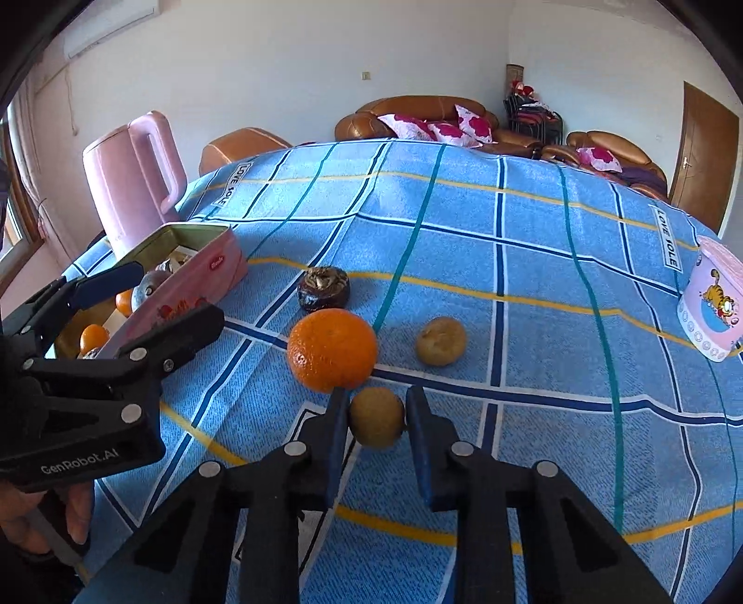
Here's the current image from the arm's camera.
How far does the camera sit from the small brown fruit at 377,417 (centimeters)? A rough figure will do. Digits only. 11
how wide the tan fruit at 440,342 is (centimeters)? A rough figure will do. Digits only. 3
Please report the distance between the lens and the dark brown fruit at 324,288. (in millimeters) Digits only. 188
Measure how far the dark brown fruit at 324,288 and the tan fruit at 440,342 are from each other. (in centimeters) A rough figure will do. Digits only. 9
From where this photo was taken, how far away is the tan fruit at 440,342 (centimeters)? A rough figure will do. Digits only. 15
